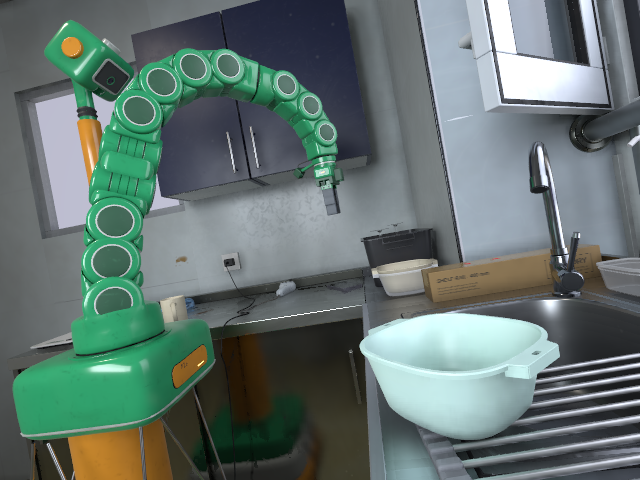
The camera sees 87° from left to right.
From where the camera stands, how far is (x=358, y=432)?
104.6 centimetres

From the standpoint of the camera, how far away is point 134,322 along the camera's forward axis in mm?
675

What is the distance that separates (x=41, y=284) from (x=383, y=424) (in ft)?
6.871

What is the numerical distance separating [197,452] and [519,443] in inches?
42.88

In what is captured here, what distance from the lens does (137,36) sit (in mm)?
1438

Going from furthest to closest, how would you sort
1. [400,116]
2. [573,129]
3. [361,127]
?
1. [400,116]
2. [361,127]
3. [573,129]

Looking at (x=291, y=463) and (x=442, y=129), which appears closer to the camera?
(x=442, y=129)

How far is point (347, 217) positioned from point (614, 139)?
3.182 ft

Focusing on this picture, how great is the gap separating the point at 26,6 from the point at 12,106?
51.4cm

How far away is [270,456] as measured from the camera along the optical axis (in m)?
1.081

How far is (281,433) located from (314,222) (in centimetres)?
88.9

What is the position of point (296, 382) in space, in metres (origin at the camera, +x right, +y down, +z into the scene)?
(-0.073, 0.445, 1.063)

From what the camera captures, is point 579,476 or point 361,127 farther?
point 361,127

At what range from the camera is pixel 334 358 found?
3.436 feet

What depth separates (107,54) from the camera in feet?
2.714

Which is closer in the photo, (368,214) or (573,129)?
(573,129)

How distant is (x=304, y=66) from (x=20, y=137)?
5.156ft

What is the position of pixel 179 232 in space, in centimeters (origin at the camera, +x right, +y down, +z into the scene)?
(-70.2, -3.7, 170.0)

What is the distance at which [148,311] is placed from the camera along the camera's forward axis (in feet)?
2.303

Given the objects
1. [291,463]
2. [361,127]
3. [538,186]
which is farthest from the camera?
[361,127]

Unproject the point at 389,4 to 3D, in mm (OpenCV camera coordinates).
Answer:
(267, -904, 1306)

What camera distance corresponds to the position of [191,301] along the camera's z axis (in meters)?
1.557

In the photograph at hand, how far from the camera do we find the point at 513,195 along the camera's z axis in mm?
940
